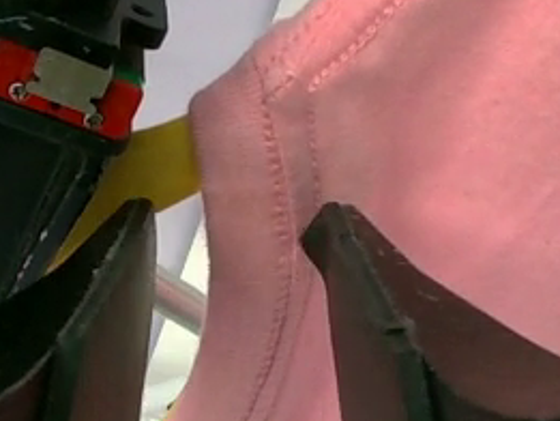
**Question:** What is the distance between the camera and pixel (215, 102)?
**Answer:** 13.5 cm

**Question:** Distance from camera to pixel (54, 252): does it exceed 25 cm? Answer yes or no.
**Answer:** no

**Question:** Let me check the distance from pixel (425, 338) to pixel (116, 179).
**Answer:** 6.6 cm

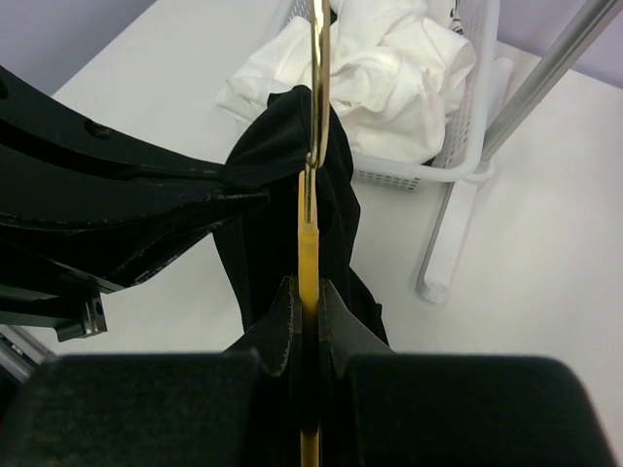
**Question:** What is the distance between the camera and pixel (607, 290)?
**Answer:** 43.6 cm

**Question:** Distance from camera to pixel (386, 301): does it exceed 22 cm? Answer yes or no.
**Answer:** yes

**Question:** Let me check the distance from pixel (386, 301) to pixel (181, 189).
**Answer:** 33.4 cm

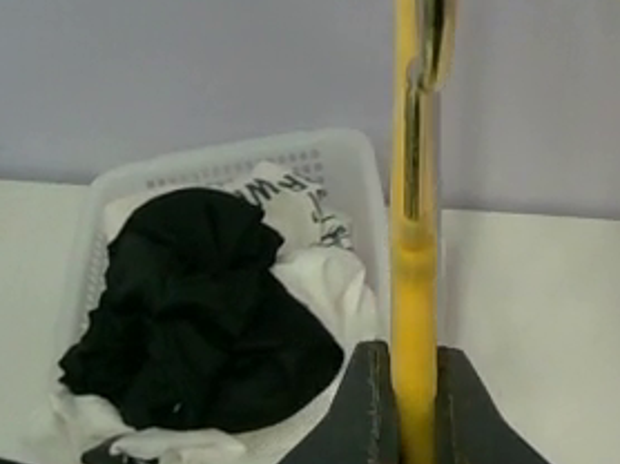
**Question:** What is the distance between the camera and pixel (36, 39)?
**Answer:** 87.3 cm

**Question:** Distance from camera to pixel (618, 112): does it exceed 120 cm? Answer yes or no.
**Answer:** no

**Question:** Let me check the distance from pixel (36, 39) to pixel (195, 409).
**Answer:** 45.3 cm

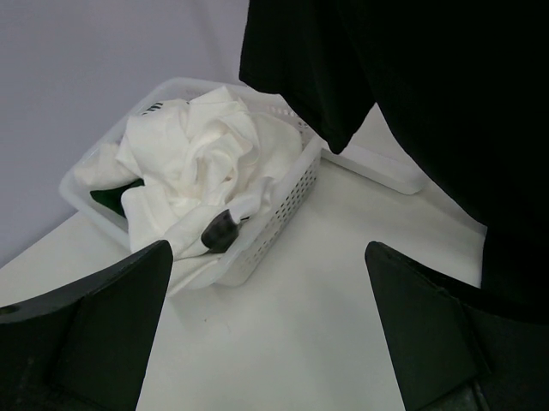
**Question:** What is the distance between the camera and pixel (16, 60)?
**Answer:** 45.1 cm

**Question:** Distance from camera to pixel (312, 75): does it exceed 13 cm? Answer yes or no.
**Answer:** yes

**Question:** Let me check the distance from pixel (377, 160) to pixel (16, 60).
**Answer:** 50.5 cm

